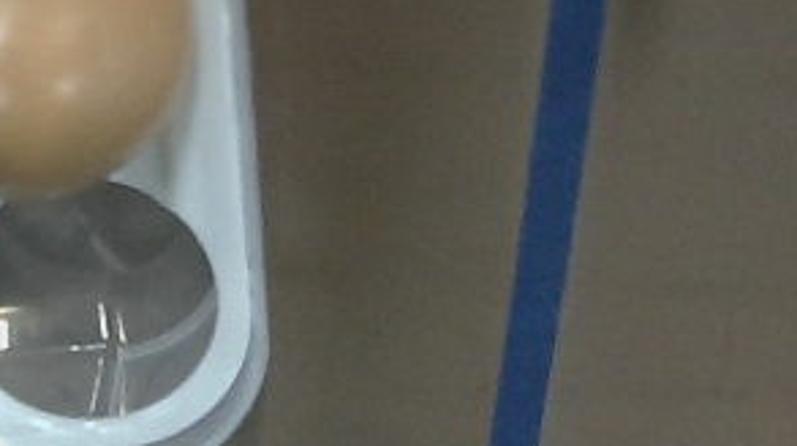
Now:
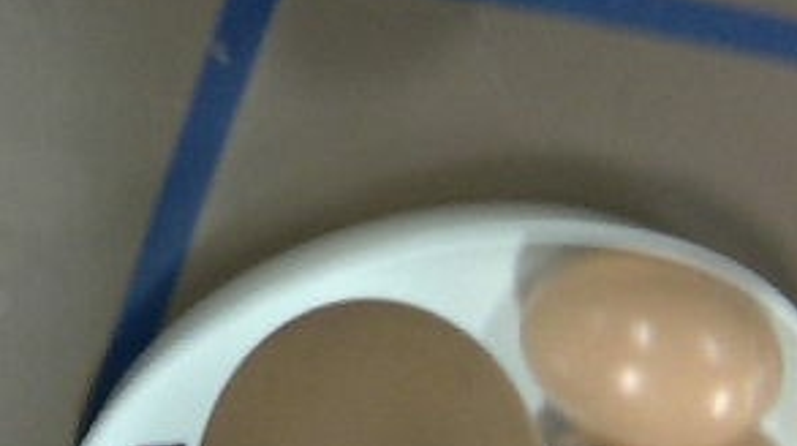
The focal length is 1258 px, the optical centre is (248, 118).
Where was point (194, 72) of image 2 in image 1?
out of view
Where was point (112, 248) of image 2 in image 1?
out of view
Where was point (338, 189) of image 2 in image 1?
out of view
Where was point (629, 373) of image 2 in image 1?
out of view
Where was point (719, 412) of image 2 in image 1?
out of view
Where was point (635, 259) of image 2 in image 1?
out of view
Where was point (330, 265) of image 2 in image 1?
out of view
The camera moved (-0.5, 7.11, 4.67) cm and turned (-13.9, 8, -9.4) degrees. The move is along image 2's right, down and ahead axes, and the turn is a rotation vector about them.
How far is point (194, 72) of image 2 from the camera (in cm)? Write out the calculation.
In image 1: out of view, so can't triangulate
Estimated depth ~ 24.0 cm
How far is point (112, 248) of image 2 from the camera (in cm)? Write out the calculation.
In image 1: out of view, so can't triangulate
Estimated depth ~ 25.9 cm
